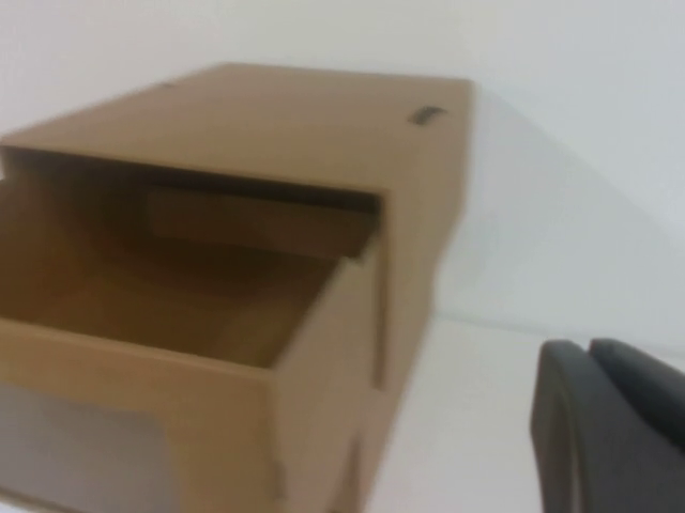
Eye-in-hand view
Question: Could you estimate how far the point at (x=212, y=57) is from the camera? A rough figure will do.
Answer: I'd say 723 millimetres.

Question: So how far is the box near (x=322, y=128) from the point at (x=584, y=419)? A rough figure will do.
Answer: approx 436 millimetres

Question: What depth would a depth sensor at the camera report for the box near (x=322, y=128)? A rough figure will do.
Answer: About 493 millimetres from the camera.

Question: how about the point at (x=630, y=257), is it farther than 1000 millimetres from the camera
Return a boolean.
Answer: False

Question: Tell which is farther away: the point at (x=28, y=274) or the point at (x=637, y=94).
Answer: Farther: the point at (x=637, y=94)

Question: Checking: how far is the point at (x=637, y=94) from the point at (x=28, y=274)? A rough figure will do.
Answer: approx 569 millimetres

Question: What depth would a depth sensor at the camera report for the point at (x=440, y=86)? A rough figure will do.
Answer: Close to 643 millimetres.

